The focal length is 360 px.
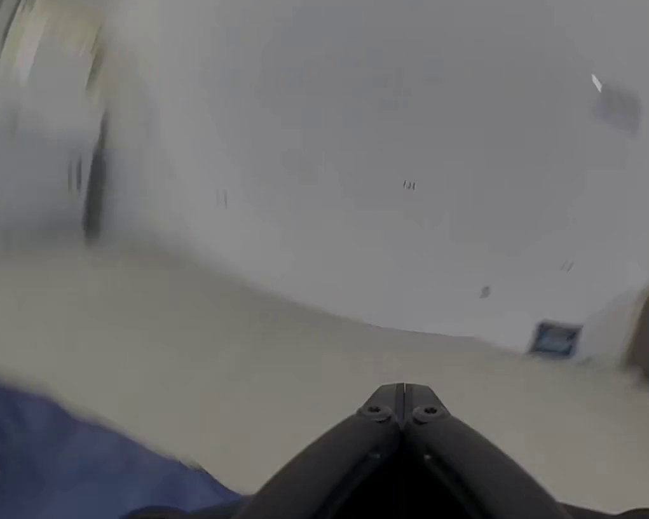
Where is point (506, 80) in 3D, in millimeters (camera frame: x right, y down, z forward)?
(588, -602, 993)

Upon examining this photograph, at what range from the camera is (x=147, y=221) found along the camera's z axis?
1.391m

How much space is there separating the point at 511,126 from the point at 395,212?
0.489 metres

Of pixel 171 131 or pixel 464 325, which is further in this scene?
pixel 171 131

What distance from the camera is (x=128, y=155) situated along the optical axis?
1.380 metres

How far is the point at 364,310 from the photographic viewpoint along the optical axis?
121.1 cm

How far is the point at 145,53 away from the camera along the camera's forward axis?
130.9cm

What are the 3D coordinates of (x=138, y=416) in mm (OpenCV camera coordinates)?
(-315, 256, 521)

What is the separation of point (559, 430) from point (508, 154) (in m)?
0.857

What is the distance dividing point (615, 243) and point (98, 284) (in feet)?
5.733

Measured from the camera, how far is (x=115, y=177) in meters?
1.412

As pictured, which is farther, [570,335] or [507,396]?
[570,335]

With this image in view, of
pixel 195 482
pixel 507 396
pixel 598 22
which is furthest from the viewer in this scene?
pixel 598 22

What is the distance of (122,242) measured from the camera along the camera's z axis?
1.440 meters

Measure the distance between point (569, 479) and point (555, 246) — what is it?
0.839 metres

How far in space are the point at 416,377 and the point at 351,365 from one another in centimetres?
15.4

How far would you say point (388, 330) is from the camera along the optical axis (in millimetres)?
1114

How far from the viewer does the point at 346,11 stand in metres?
1.087

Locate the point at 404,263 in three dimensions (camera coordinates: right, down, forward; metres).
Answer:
(0.261, 0.014, 1.160)

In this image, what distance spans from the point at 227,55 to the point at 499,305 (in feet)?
4.439

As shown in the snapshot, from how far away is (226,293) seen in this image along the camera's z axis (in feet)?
4.113

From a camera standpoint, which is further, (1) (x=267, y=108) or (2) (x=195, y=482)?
(1) (x=267, y=108)

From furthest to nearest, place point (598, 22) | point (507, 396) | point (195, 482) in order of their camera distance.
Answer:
point (598, 22) → point (507, 396) → point (195, 482)
